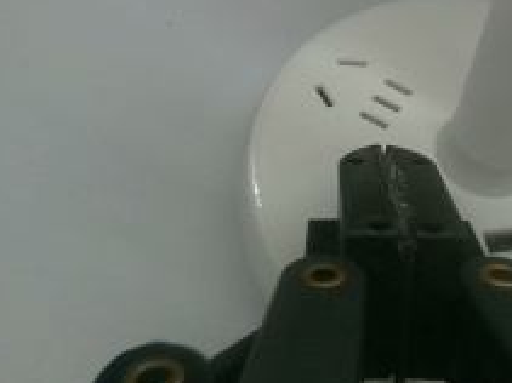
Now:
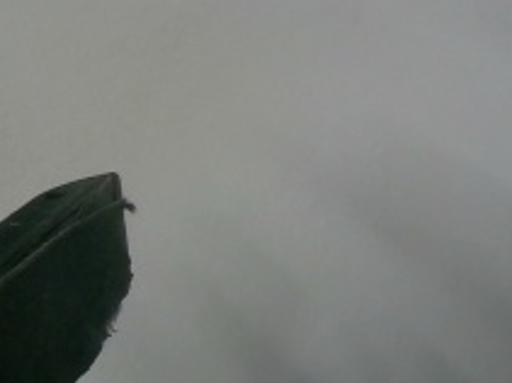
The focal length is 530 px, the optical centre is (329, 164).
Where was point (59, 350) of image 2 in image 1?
on the gripper
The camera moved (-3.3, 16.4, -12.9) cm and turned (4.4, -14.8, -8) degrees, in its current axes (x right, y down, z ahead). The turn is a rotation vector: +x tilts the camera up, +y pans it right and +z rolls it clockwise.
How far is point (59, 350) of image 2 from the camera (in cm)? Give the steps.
Same point in image 1: it moves with the camera, so can't triangulate
Depth by eye ~ 6.8 cm
